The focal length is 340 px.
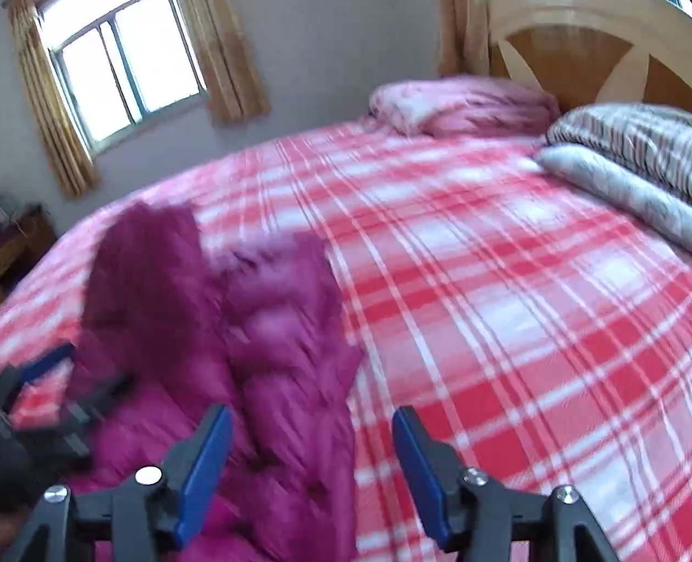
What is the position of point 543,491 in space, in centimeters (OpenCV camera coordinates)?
(11.8, 11.2, 13.7)

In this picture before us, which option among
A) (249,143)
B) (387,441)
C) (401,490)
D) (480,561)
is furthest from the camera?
(249,143)

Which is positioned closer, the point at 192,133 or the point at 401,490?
the point at 401,490

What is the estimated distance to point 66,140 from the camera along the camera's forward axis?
1.427m

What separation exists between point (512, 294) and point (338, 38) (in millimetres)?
1911

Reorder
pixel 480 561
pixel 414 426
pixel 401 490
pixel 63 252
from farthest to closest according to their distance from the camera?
pixel 63 252 > pixel 401 490 > pixel 414 426 > pixel 480 561

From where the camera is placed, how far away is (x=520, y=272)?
0.298 metres

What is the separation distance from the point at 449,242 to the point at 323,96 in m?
1.734

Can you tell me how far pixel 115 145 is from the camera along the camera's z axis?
1625mm

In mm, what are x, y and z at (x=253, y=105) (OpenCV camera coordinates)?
(-479, -1000, 1628)

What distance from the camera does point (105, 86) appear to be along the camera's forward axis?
57.71 inches

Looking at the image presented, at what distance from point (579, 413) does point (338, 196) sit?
461mm

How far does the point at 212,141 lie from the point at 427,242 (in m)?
1.849

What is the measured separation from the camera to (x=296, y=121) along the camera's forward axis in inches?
70.79

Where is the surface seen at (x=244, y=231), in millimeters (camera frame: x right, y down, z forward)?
(-156, -80, 499)

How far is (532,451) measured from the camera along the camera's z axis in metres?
0.159

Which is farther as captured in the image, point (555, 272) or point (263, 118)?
point (263, 118)

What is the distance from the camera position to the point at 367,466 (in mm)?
176

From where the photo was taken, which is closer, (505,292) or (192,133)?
(505,292)

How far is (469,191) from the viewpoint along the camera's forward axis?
0.470 m

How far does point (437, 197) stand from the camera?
0.468 metres

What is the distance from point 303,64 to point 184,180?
3.667 ft

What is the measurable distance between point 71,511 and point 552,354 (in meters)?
0.278
